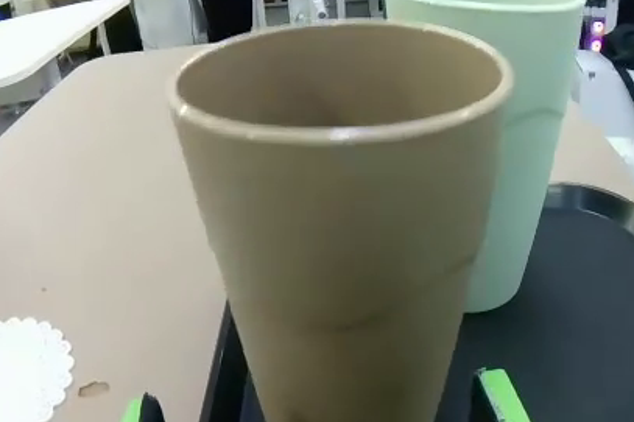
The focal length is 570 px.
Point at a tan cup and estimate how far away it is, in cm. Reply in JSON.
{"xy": [340, 140], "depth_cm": 10.2}
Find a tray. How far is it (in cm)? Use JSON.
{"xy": [617, 351], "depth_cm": 24.4}
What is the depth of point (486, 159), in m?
0.120
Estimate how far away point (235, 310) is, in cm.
15.7
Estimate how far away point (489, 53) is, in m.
0.138
